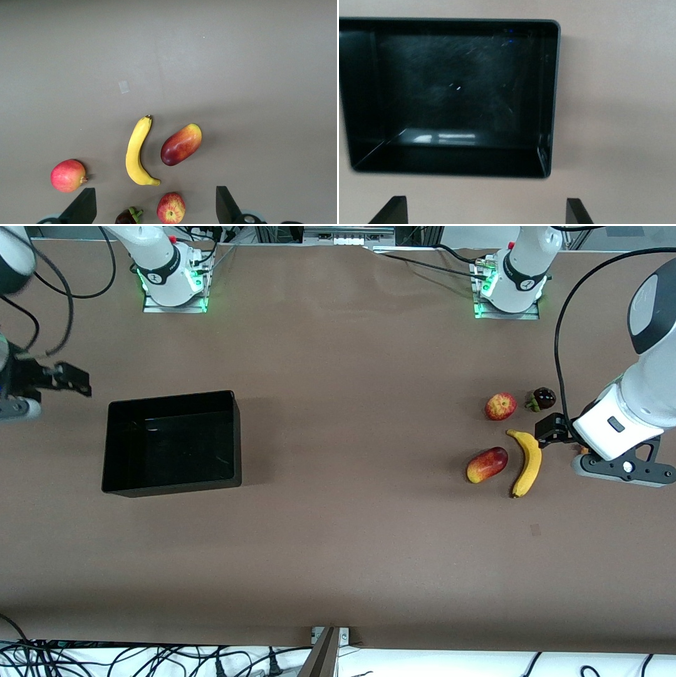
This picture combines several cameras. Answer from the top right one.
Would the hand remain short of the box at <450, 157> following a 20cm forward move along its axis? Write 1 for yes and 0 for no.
1
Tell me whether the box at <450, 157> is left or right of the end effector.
Left
